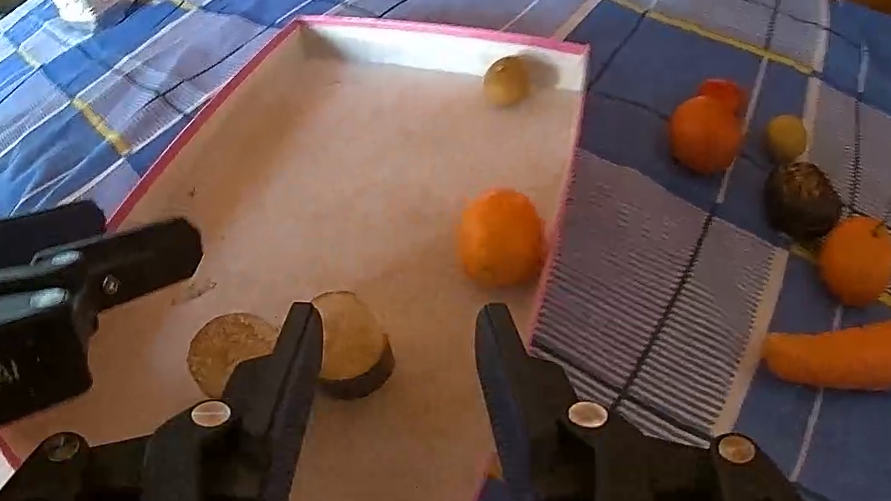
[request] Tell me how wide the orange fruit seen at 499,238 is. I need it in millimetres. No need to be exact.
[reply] roughly 32 mm
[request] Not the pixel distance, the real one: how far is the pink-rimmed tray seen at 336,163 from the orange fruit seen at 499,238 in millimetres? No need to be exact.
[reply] roughly 111 mm
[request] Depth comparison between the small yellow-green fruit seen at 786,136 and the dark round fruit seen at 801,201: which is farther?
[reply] the small yellow-green fruit
